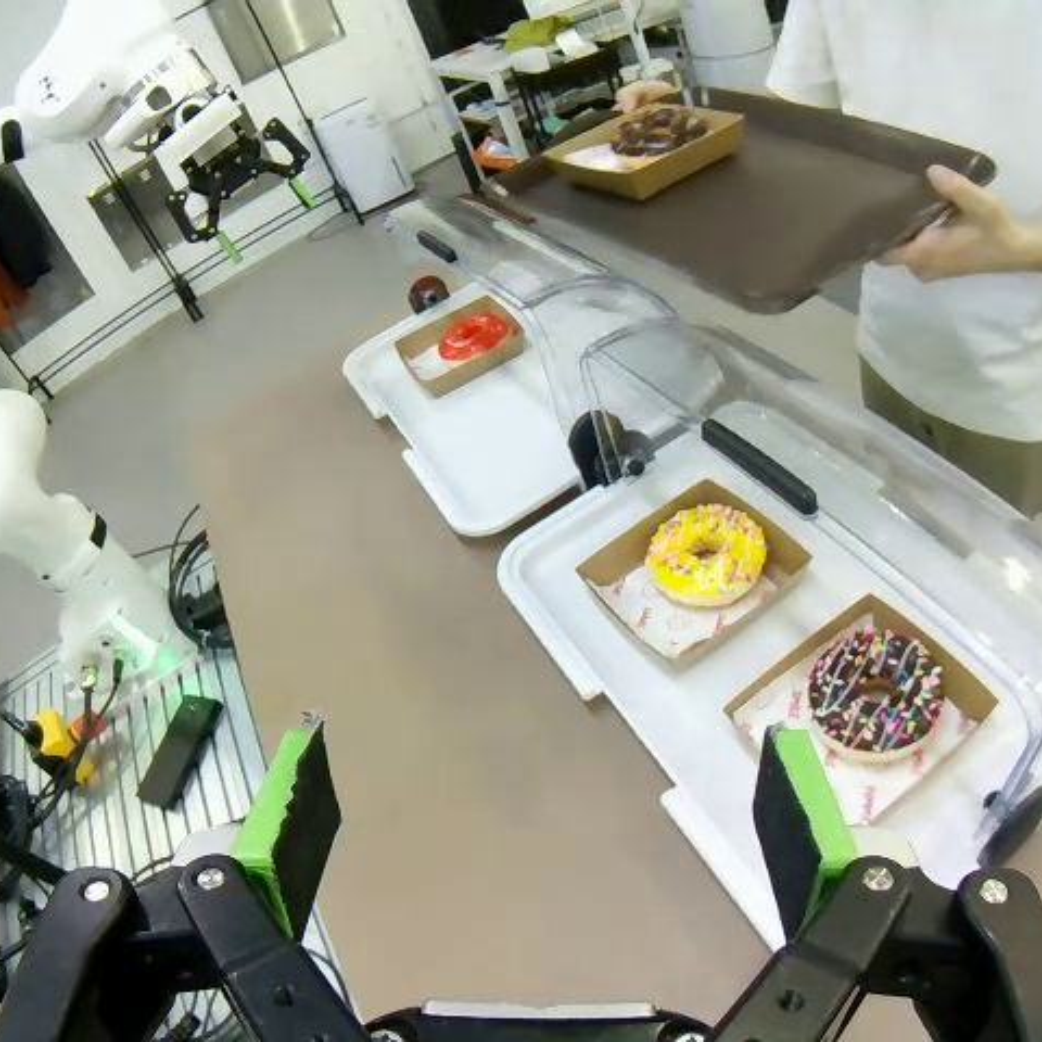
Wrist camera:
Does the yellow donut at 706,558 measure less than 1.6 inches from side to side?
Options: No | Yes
No
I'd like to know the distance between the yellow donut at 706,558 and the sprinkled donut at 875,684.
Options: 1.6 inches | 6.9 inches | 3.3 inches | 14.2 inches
6.9 inches
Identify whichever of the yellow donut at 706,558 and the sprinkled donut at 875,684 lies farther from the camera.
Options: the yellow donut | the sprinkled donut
the yellow donut
